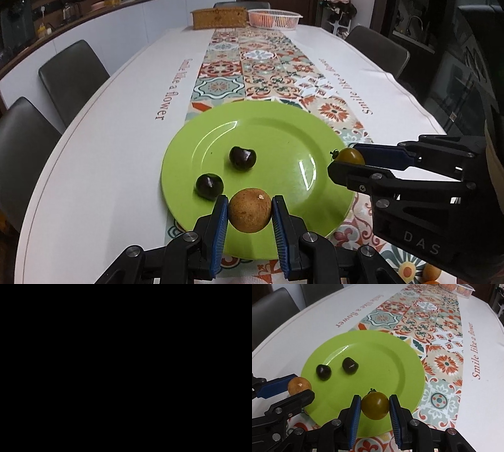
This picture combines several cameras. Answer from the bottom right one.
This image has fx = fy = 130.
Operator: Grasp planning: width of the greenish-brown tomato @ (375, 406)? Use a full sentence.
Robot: The width across the greenish-brown tomato @ (375, 406) works out to 2.8 cm.
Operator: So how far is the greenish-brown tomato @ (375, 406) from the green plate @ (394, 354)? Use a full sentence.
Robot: The distance of the greenish-brown tomato @ (375, 406) from the green plate @ (394, 354) is about 15.0 cm.
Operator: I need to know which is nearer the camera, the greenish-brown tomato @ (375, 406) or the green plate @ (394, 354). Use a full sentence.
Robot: Measured from the camera, the closer of the greenish-brown tomato @ (375, 406) and the green plate @ (394, 354) is the greenish-brown tomato.
